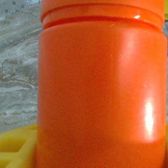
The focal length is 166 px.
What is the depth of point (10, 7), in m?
0.508
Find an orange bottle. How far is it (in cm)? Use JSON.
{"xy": [100, 92], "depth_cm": 5.2}
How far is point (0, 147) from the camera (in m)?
0.065
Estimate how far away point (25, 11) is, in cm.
51.7
